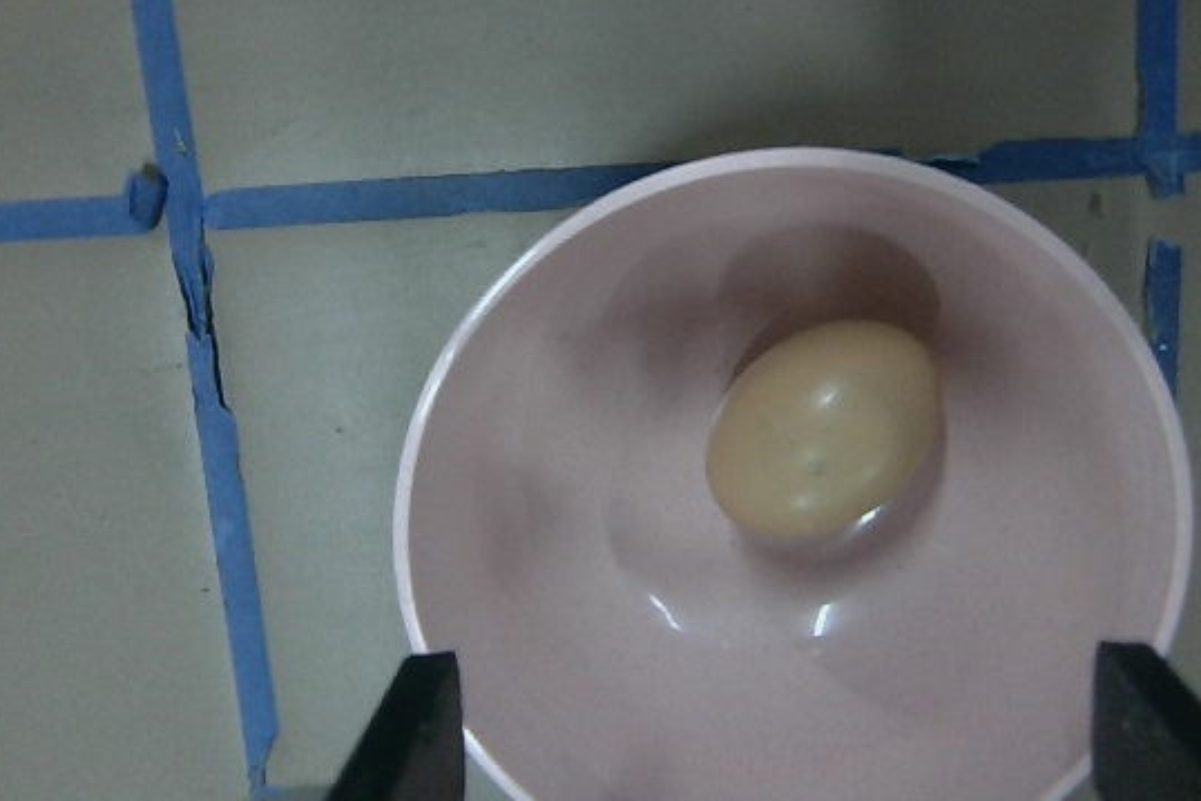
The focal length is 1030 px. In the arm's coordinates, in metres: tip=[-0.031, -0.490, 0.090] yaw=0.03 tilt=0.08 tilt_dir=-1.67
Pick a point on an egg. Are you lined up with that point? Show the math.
Egg: at (824, 429)
Where the gripper would land: (749, 517)
Gap right in the picture ~ 0.017 m
Gap up in the picture ~ 0.021 m
Picture right, in the arm's axes = (cos(yaw), sin(yaw)) = (cos(0.03), sin(0.03)) = (1.000, 0.030)
Picture up, in the arm's axes = (-sin(yaw), cos(yaw)) = (-0.030, 1.000)
Move = gap right * picture right + gap up * picture up = 0.017 * (1.000, 0.030) + 0.021 * (-0.030, 1.000) = (0.016, 0.022) m
Target = tip + move = (-0.031, -0.490) + (0.016, 0.022) = (-0.015, -0.468) m
Distance to move = sqrt(0.016**2 + 0.022**2) = 0.027 m
Lined up (within 0.02 m)? 0.027 >= 0.02, so no
